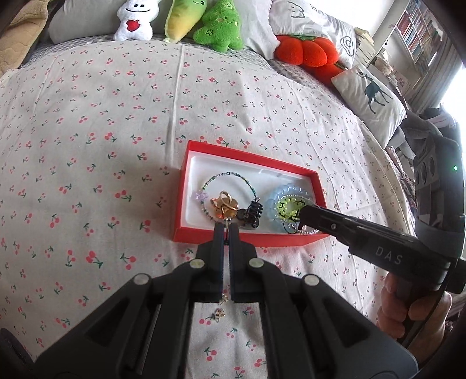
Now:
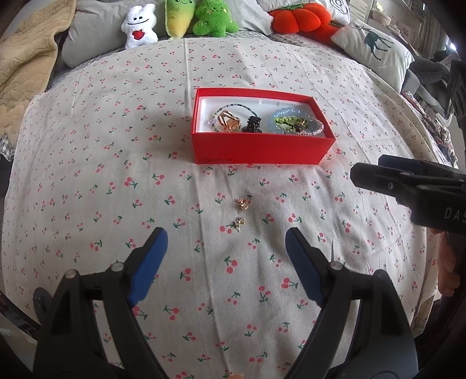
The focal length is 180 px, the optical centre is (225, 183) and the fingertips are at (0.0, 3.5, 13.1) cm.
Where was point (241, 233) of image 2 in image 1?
[220, 323]
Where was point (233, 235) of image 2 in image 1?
[212, 326]
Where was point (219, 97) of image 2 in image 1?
[214, 156]
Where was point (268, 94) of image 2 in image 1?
[272, 162]
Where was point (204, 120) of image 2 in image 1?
[192, 191]
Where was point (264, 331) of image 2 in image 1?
out of view
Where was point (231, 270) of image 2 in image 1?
[210, 358]
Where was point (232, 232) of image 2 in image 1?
[211, 323]
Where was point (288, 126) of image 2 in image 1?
[289, 220]
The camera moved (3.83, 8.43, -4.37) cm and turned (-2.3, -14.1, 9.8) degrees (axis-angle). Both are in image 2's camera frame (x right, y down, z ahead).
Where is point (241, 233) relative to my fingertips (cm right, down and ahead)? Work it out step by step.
Match in image 1: (220, 323)
Lens distortion: too large to triangulate
Estimated depth ~ 18.8 cm
Right of the camera ~ 1.8 cm
Down from the camera ~ 5.3 cm
From the fingertips = (right, down, depth) - fingertips = (1.8, 5.3, 18.8) - (0.0, 3.5, 13.1) = (1.8, 1.8, 5.7) cm
Would the fingertips close on that exact spot? no
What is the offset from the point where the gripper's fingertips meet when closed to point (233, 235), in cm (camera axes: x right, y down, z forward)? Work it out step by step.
Match in image 1: (212, 326)
Lens distortion: too large to triangulate
Estimated depth ~ 18.5 cm
Right of the camera ~ 0.9 cm
Down from the camera ~ 5.5 cm
From the fingertips = (right, down, depth) - fingertips = (0.9, 5.5, 18.5) - (0.0, 3.5, 13.1) = (0.9, 2.0, 5.4) cm
Would the fingertips close on that exact spot? no
